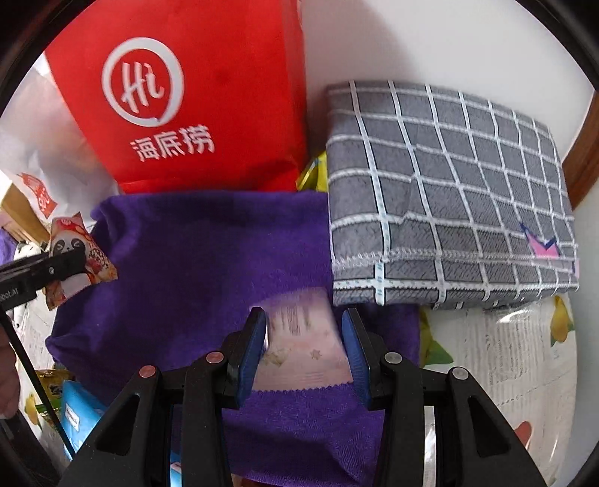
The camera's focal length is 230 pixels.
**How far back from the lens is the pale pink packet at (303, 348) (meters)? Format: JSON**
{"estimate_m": 0.143}

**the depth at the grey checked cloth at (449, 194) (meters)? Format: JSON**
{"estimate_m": 0.154}

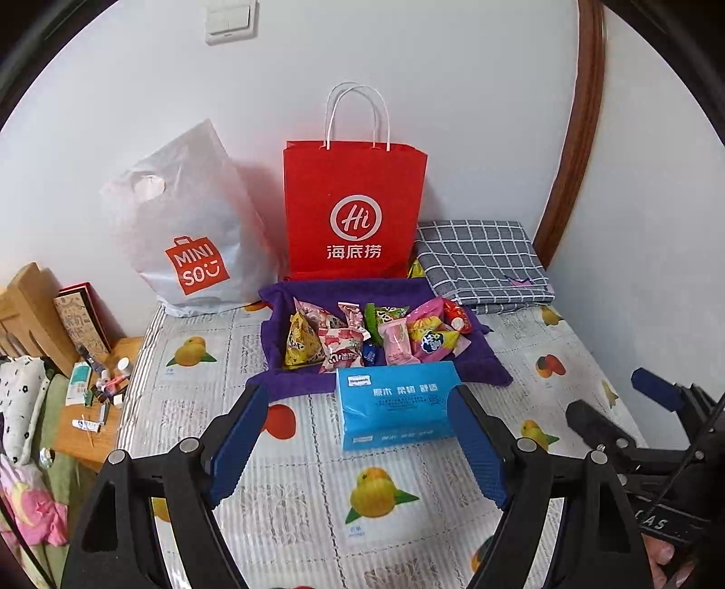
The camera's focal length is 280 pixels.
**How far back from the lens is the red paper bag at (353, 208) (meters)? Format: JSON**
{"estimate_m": 0.419}

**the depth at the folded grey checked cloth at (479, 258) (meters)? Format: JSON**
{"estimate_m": 0.565}

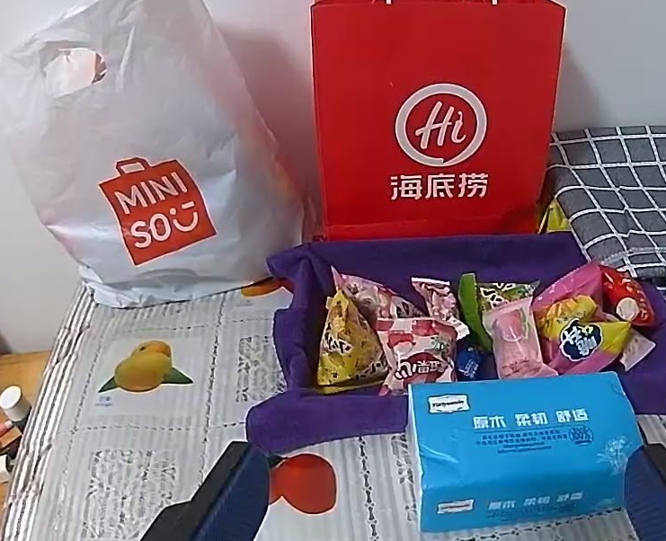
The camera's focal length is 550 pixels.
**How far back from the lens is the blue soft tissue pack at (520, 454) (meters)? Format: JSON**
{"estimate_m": 0.311}

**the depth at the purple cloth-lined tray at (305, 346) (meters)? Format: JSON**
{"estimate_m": 0.438}

